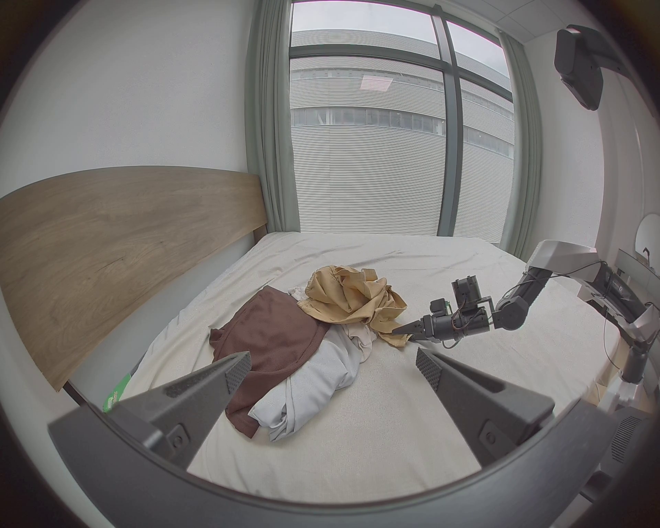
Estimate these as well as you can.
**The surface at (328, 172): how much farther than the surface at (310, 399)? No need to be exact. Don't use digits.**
one hundred nine centimetres

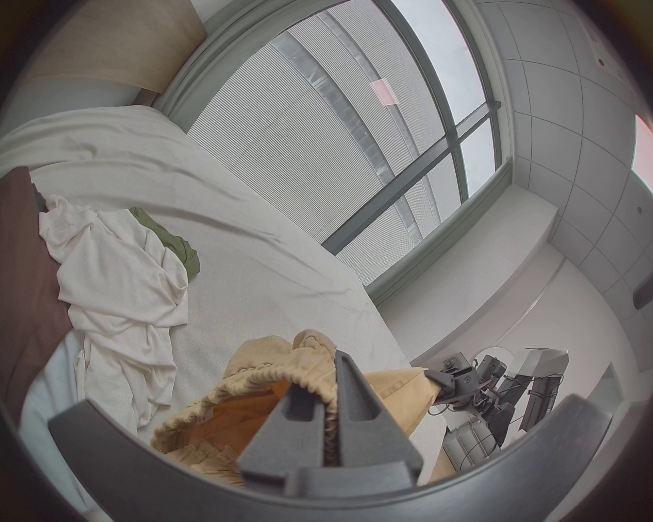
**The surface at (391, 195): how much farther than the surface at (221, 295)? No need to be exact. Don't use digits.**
one hundred five centimetres

